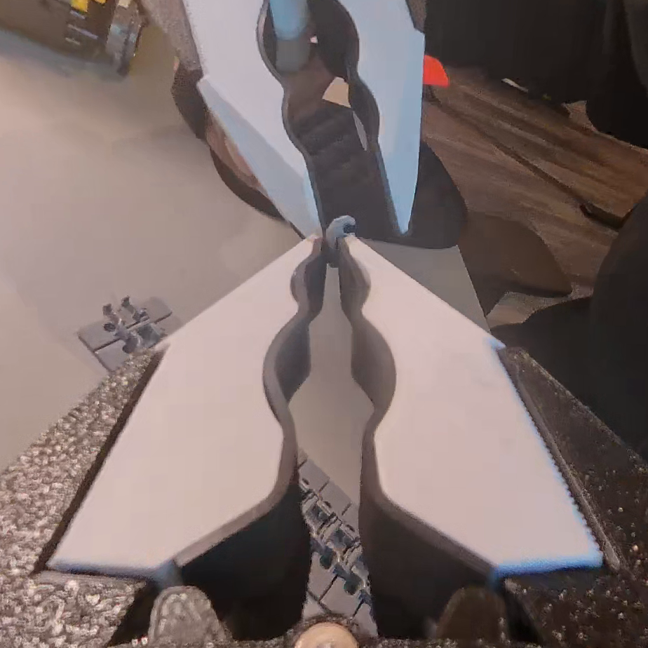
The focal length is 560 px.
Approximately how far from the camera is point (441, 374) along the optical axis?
9.1 cm

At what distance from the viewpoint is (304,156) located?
162mm

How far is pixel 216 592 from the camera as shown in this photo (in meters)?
0.069

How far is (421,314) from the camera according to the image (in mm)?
105

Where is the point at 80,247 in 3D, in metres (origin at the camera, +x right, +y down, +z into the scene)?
(-0.106, -0.035, 0.249)

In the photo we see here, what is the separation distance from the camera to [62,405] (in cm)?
20.3

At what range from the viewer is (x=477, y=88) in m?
3.049

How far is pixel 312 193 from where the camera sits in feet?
0.536

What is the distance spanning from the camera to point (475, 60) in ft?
1.199

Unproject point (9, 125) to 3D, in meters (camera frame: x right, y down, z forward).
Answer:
(-0.153, -0.098, 0.276)

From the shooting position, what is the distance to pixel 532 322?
364mm

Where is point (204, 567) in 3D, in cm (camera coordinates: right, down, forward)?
(-1.3, 2.7, 6.6)
